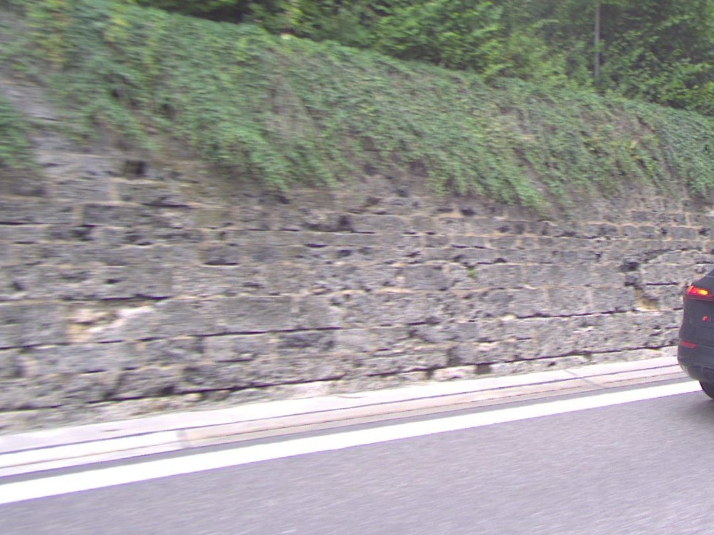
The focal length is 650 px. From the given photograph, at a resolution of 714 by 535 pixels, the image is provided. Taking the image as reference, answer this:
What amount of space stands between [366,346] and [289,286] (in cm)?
89

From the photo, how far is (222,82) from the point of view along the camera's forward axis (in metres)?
5.98

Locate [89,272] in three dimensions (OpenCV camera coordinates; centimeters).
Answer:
(-204, 3, 537)

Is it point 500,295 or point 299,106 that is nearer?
point 299,106

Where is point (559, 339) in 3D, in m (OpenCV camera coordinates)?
(2.25, 0.78, 6.99)

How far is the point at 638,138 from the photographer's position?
8157 millimetres

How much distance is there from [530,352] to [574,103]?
311cm

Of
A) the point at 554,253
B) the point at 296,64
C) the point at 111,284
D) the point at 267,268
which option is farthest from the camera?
the point at 554,253

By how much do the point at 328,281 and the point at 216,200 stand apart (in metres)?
1.19

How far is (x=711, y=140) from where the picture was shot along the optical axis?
863 cm

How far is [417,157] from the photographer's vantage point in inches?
261

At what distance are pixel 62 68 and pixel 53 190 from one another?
3.18 ft

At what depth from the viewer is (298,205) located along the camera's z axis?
6094 mm

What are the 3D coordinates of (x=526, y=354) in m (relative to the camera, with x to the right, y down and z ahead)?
(1.81, 0.90, 6.78)

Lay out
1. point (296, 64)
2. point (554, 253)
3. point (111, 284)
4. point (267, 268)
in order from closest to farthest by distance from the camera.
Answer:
1. point (111, 284)
2. point (267, 268)
3. point (296, 64)
4. point (554, 253)

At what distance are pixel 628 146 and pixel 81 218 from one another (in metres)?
6.32

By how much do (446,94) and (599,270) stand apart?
2.68 meters

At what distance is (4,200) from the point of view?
5.22m

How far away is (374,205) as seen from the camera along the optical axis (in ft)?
21.2

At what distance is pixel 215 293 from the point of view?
5669 mm

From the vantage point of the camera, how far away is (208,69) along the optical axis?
19.5ft

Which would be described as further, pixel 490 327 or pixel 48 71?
pixel 490 327

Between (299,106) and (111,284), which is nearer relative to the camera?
(111,284)
